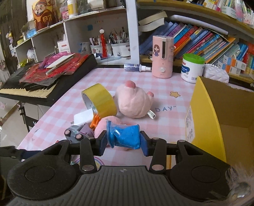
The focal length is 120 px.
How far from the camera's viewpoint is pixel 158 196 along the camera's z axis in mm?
37

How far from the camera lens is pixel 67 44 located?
0.638m

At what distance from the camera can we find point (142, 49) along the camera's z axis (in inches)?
21.08

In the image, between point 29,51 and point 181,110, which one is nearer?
point 181,110

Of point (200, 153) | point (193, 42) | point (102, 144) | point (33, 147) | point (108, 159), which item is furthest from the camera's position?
point (193, 42)

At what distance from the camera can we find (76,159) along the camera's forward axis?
204 millimetres

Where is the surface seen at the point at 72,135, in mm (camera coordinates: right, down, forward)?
(-95, 57, 207)

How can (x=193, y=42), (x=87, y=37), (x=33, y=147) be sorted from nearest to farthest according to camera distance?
(x=33, y=147) < (x=193, y=42) < (x=87, y=37)

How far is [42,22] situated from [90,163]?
0.871 metres

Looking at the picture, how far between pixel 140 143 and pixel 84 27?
87.2 centimetres

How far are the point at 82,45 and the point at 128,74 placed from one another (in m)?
0.424

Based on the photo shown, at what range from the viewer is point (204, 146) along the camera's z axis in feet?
0.397

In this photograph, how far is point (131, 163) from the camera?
19.6 centimetres

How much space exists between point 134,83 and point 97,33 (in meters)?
0.706

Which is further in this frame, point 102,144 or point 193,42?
point 193,42

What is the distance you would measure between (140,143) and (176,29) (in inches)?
21.70

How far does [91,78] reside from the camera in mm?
490

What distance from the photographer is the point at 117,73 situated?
0.495m

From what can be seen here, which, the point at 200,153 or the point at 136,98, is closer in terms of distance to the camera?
the point at 200,153

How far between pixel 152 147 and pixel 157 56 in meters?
0.382

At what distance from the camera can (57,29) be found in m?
0.766

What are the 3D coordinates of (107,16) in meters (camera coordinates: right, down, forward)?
(-0.105, -0.603, 0.637)

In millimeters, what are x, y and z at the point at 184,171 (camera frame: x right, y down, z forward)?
(33, 35, 49)
